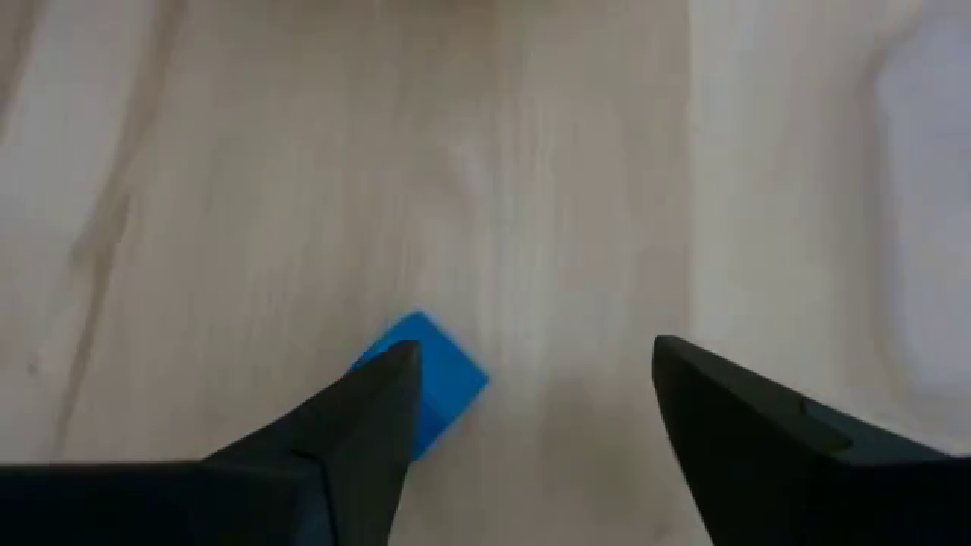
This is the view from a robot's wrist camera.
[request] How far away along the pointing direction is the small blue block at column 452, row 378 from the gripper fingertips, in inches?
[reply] 1.2
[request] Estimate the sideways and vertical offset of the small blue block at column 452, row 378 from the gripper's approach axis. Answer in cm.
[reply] left 2.2, then down 2.5
